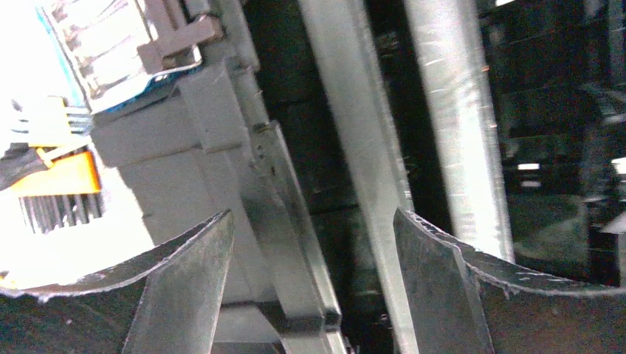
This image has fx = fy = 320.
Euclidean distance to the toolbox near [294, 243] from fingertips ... 15 millimetres.
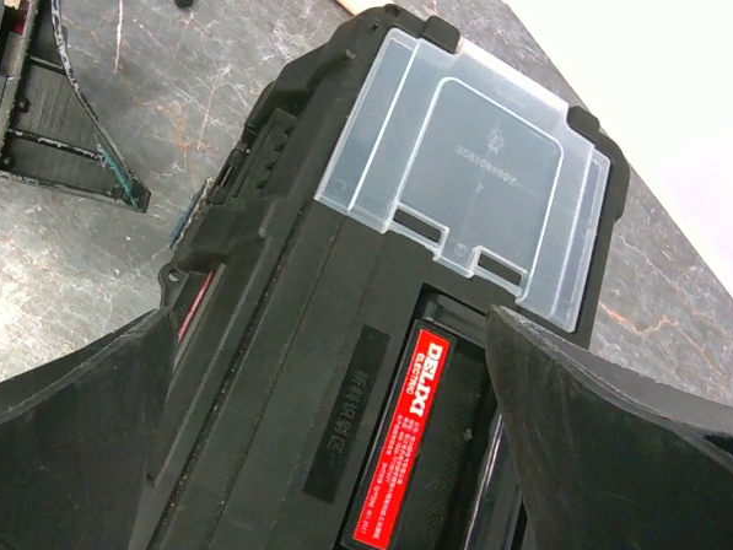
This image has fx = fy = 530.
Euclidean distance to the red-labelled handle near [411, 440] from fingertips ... 91 millimetres.
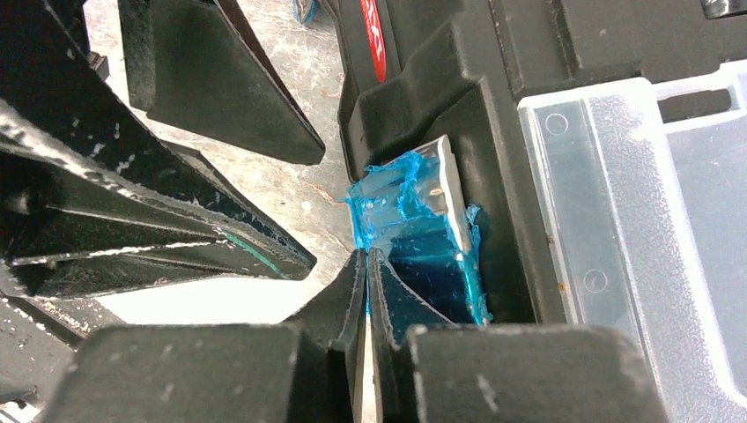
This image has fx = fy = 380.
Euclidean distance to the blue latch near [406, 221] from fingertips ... 28 millimetres.
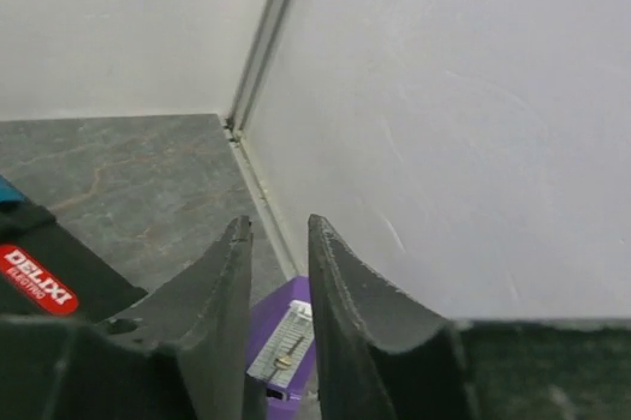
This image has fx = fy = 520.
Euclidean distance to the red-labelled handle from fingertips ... 301 millimetres.
